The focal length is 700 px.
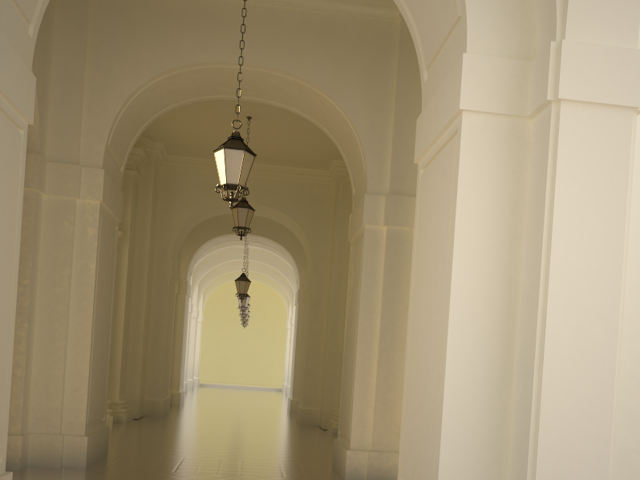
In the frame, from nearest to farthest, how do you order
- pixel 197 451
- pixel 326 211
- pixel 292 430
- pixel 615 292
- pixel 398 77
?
pixel 615 292, pixel 398 77, pixel 197 451, pixel 292 430, pixel 326 211

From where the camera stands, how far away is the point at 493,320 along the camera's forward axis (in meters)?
5.35

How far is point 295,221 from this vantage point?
61.0ft

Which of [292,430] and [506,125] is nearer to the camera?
[506,125]

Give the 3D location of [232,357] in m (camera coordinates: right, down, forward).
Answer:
(-5.57, 7.37, 43.95)

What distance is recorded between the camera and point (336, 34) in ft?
34.2

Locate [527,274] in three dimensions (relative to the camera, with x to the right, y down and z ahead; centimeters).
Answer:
(156, 26, 532)

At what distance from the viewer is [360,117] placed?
10256 mm

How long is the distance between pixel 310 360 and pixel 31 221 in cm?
1006

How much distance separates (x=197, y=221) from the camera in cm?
1947

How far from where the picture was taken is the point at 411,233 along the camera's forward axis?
9957mm

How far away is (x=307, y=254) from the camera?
19.4 metres

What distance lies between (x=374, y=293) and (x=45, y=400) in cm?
466

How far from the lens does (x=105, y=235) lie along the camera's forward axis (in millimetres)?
10089

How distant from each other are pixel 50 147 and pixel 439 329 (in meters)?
6.36

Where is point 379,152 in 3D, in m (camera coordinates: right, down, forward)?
(0.84, -1.20, 10.21)

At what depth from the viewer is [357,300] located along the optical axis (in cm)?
1007

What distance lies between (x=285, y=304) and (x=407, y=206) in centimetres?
2989

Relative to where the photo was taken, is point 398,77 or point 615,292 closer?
point 615,292

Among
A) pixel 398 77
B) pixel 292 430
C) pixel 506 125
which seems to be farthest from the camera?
pixel 292 430

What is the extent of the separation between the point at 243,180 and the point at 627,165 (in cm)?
436

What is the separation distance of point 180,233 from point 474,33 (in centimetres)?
1394

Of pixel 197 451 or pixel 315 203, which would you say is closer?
pixel 197 451
